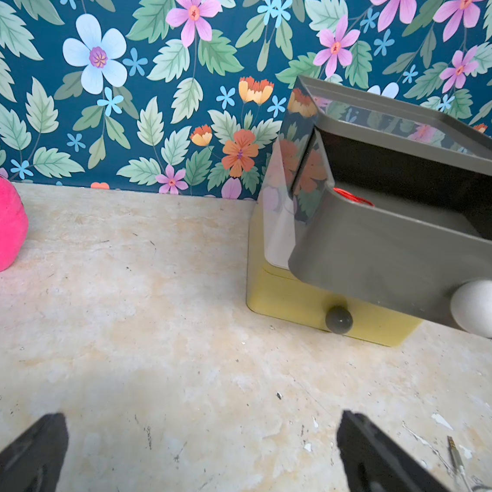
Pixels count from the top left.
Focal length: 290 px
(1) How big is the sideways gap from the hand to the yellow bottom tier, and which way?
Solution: 0.085 meters right
